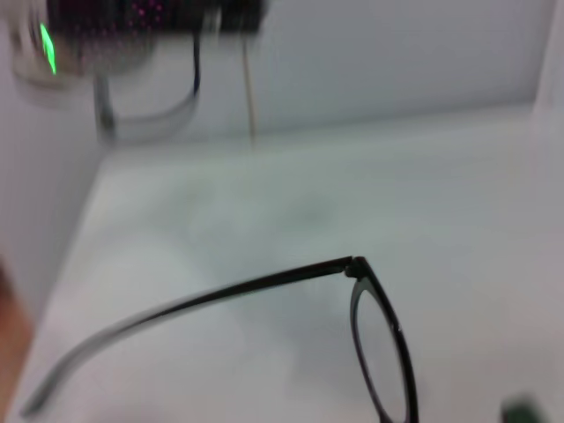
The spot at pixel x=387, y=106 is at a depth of 77.7 centimetres.
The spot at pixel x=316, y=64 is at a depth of 72.8 centimetres.
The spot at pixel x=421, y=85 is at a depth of 76.7 centimetres.
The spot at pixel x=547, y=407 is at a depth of 35.1 centimetres.
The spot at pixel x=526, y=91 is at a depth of 79.5 centimetres.
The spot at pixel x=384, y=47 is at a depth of 72.9 centimetres.
